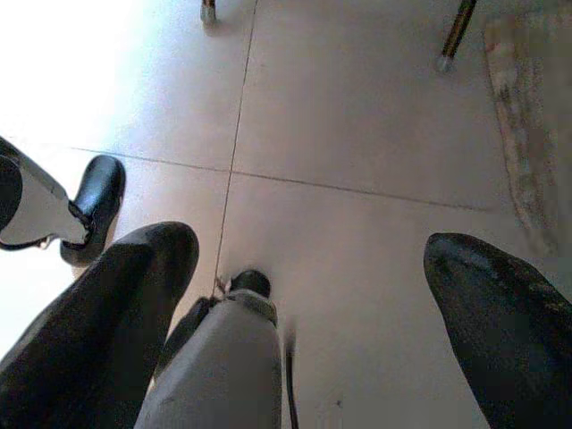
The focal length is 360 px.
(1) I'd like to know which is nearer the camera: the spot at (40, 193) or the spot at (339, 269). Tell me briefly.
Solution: Looks like the spot at (40, 193).
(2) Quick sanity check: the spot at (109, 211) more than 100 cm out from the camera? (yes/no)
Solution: No
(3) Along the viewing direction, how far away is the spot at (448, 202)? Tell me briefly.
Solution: 64.9 cm.
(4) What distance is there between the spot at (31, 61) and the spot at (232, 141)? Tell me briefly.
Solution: About 37.1 cm, straight-line.
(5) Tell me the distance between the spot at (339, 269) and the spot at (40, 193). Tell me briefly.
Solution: The distance is about 45.1 cm.
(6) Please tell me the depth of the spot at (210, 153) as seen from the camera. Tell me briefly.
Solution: About 62.9 cm from the camera.
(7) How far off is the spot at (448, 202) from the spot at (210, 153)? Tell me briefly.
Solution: Straight line: 43.2 cm.
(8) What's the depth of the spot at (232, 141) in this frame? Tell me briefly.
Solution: Around 63.0 cm.
